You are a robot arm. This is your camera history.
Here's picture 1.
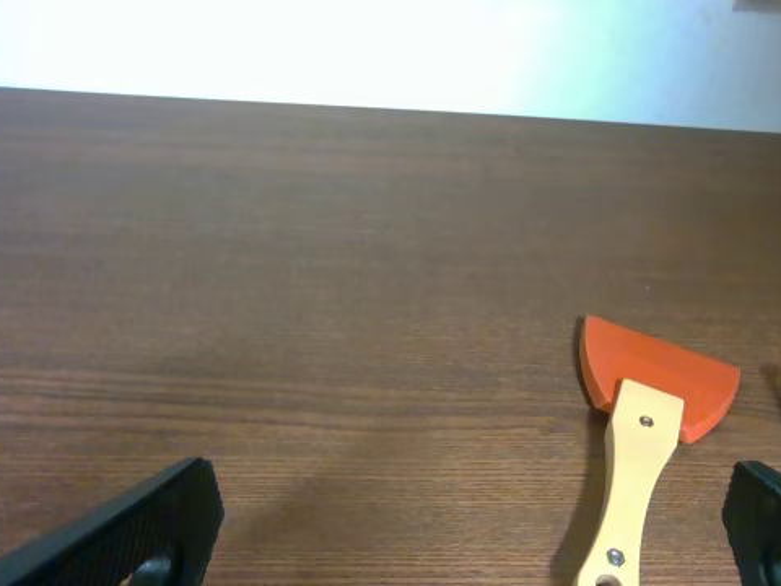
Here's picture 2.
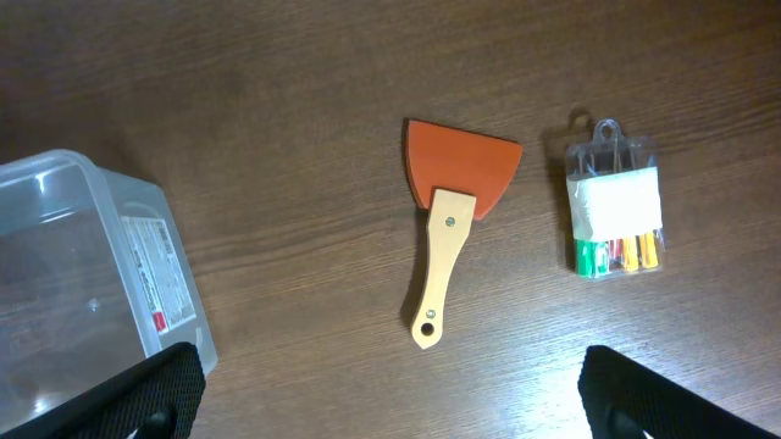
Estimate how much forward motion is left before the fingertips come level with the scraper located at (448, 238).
roughly 21.4 cm
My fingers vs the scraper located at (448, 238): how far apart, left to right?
4.8 cm right
